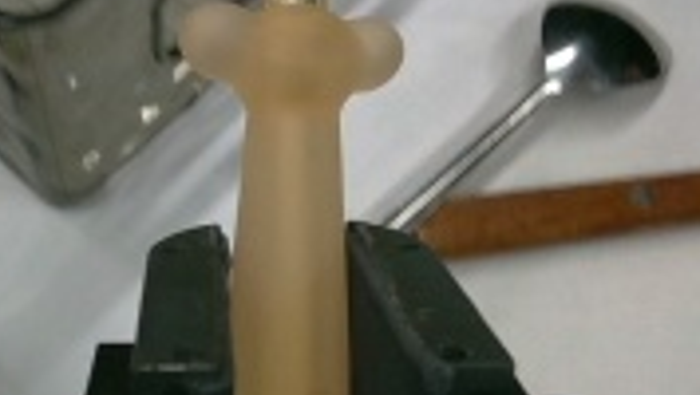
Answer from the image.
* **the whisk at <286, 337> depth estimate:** 8.6 cm
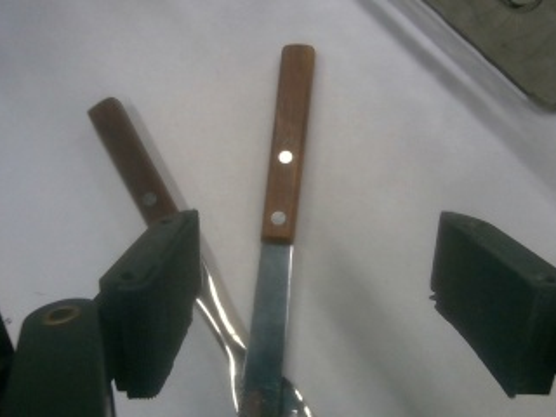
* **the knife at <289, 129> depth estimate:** 16.7 cm
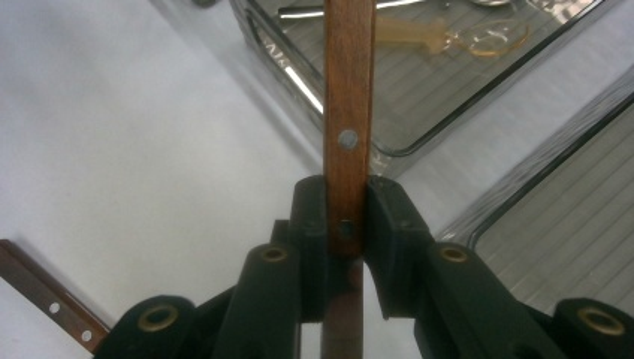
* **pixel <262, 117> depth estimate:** 22.4 cm
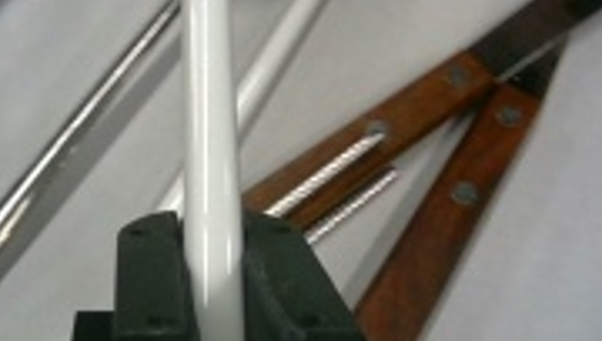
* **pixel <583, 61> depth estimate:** 22.7 cm
